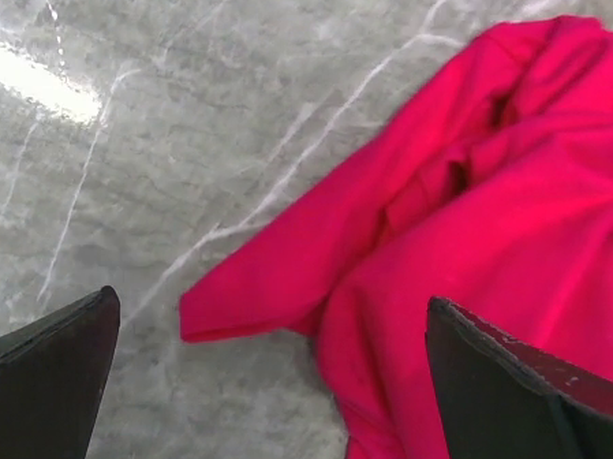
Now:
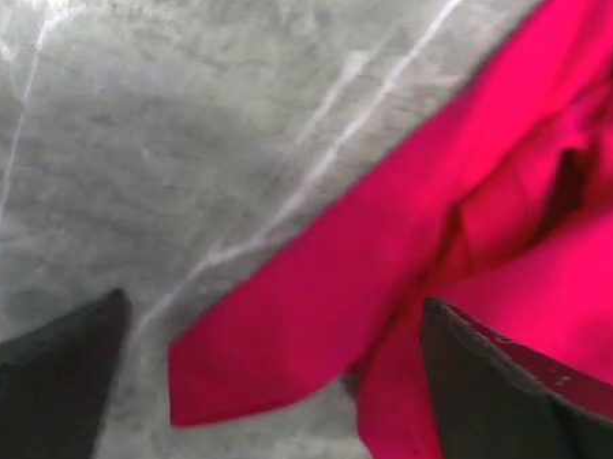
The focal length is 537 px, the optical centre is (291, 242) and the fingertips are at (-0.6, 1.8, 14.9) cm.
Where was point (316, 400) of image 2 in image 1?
[288, 359]
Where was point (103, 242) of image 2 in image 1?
[140, 216]
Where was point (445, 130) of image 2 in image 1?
[372, 157]
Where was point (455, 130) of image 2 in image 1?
[378, 157]
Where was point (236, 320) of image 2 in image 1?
[228, 276]
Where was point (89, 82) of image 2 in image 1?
[139, 113]
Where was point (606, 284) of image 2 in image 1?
[472, 238]
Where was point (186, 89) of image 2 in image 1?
[197, 120]
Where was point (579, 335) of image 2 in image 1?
[461, 275]
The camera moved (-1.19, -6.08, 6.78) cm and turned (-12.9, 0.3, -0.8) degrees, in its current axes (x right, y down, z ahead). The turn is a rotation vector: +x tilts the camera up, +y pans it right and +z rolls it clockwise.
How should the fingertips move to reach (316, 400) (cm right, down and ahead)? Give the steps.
Match in image 1: (288, 359)
Lens distortion: small
With the camera's turn undone = (288, 359) rotated by (12.9, -0.3, 0.8) degrees = (285, 236)
Parallax in y = 236 - 400 = -164 px
Pixels from centre = 236 - 242 = -6 px
Depth = (focal length * move down - pixels from centre * move ahead) / parallax = (537 * (-6.08) - (-6) * 6.78) / (-164) = (-3264.96 - (-40.68)) / (-164) = -3224.28 / (-164) = 19.7 cm
Right of the camera = (x - centre x) * depth / focal length = (316 - 291) * 19.7 / 537 = 0.9 cm
Down from the camera = (y - centre y) * depth / focal length = (400 - 242) * 19.7 / 537 = 5.8 cm
Offset = (right, down, depth) - fingertips = (0.9, 5.8, 19.7) - (-0.6, 1.8, 14.9) = (1.5, 4.0, 4.8) cm
Between the fingers? no
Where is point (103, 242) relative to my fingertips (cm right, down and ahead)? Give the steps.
Match in image 1: (140, 216)
Lens distortion: small
With the camera's turn undone = (140, 216) rotated by (12.9, -0.3, 0.8) degrees = (132, 89)
Parallax in y = 89 - 242 = -153 px
Pixels from centre = 89 - 242 = -153 px
Depth = (focal length * move down - pixels from centre * move ahead) / parallax = (537 * (-6.08) - (-153) * 6.78) / (-153) = (-3264.96 - (-1037.34)) / (-153) = -2227.62 / (-153) = 14.6 cm
Right of the camera = (x - centre x) * depth / focal length = (103 - 291) * 14.6 / 537 = -5.1 cm
Down from the camera = (y - centre y) * depth / focal length = (242 - 242) * 14.6 / 537 = 0.0 cm
Offset = (right, down, depth) - fingertips = (-5.1, 0.0, 14.6) - (-0.6, 1.8, 14.9) = (-4.5, -1.8, -0.3) cm
Between the fingers? maybe
